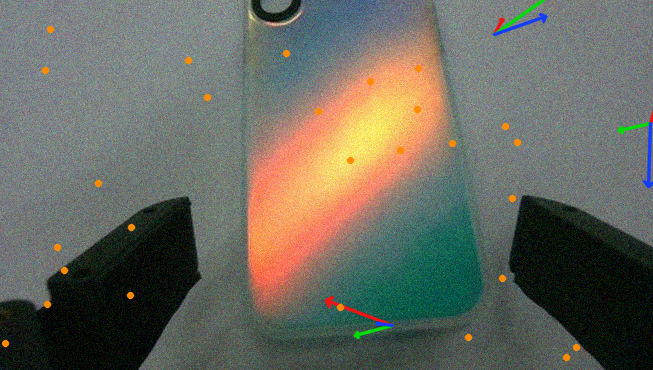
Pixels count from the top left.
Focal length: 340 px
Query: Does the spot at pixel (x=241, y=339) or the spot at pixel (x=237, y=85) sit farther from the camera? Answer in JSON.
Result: {"result": "spot at pixel (x=237, y=85)"}
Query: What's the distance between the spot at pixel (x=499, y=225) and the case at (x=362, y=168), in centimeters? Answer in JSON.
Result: {"result_cm": 5.2}
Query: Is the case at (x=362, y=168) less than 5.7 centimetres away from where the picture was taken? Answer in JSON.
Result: {"result": false}
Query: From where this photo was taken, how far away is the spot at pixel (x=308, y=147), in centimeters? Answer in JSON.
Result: {"result_cm": 12.7}
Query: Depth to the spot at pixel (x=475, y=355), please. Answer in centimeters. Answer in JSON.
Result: {"result_cm": 10.5}
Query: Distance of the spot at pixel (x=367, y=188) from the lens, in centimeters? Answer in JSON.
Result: {"result_cm": 12.1}
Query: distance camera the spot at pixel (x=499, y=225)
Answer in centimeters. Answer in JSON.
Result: {"result_cm": 11.7}
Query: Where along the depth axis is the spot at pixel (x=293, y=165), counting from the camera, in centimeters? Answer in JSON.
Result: {"result_cm": 12.5}
